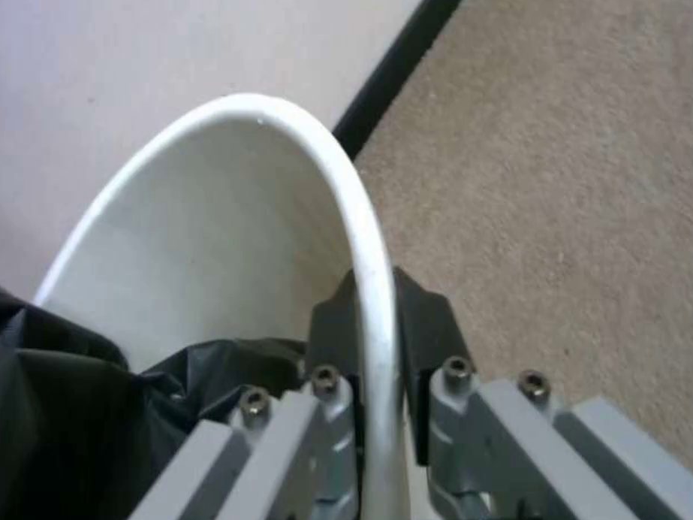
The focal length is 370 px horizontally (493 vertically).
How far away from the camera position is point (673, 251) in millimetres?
328

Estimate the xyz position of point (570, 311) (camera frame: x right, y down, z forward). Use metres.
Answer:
(0.212, 0.037, 0.345)

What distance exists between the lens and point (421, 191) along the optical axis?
18.32 inches

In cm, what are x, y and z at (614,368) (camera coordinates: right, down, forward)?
(23.2, 7.1, 31.3)

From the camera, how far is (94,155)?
1.139 feet

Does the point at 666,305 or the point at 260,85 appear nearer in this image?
the point at 666,305

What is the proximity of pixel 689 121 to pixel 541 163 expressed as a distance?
135mm

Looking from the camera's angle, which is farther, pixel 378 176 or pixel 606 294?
pixel 378 176

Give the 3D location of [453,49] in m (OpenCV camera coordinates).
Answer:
(0.158, -0.233, 0.537)

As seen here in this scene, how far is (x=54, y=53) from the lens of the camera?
303 mm

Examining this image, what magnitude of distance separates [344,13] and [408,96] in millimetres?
124

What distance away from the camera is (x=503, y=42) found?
501mm

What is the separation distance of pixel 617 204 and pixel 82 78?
20.22 inches

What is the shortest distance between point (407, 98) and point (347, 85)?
0.294ft

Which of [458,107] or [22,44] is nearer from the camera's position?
[22,44]

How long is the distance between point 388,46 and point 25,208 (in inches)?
19.06

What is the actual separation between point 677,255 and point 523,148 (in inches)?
6.58

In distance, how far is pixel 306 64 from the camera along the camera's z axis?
47.7cm

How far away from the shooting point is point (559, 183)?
0.396 m

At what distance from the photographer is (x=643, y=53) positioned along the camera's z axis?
0.411 m

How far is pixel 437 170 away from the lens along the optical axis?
468 mm
